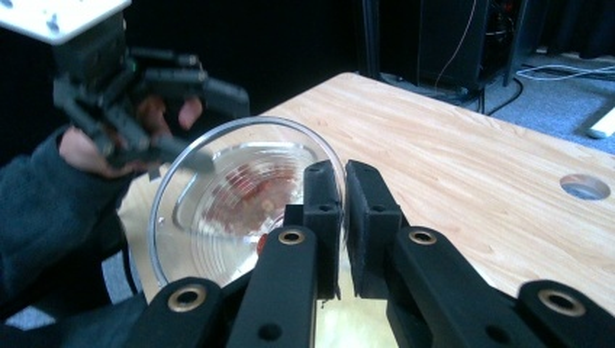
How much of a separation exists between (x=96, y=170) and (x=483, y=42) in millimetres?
1680

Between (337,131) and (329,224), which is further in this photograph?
(337,131)

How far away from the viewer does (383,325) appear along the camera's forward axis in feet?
1.039

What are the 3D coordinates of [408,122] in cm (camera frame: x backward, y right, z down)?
(-58.5, 18.8, -9.5)

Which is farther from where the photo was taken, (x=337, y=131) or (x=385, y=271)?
(x=337, y=131)

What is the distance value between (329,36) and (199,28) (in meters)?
0.668

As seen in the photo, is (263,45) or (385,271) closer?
(385,271)

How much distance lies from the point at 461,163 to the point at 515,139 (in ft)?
0.332

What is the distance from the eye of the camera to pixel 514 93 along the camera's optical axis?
65.79 inches

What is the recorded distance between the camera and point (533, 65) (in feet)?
5.922

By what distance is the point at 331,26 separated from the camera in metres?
1.583

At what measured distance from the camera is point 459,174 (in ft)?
1.508

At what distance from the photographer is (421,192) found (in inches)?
17.64

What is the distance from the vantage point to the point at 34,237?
325mm

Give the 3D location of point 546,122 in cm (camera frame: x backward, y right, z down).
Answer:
(-144.1, 110.2, -23.6)

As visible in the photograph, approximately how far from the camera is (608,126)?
1292 mm

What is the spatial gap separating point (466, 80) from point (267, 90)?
99.7 centimetres

